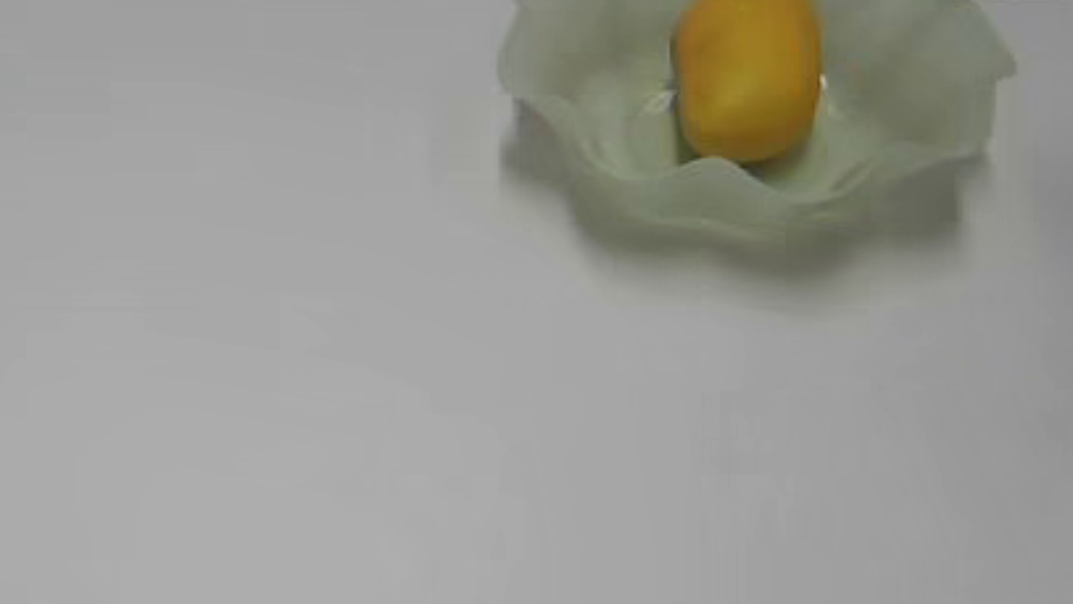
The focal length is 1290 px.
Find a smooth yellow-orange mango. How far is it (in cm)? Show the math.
Position in the image: (747, 43)
Endpoints: (677, 74), (821, 60)
Apparent size = sqrt((821 - 677)^2 + (74 - 60)^2) = 145 px
Physical size: about 6.0 cm
Depth = focal length * physical size / apparent size = 1290 * 6.0 / 145 = 53.4 cm
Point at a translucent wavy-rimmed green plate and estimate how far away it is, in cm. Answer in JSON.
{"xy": [918, 61], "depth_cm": 57.5}
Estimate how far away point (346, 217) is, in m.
0.559
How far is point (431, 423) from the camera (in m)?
0.479
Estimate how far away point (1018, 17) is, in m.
0.661
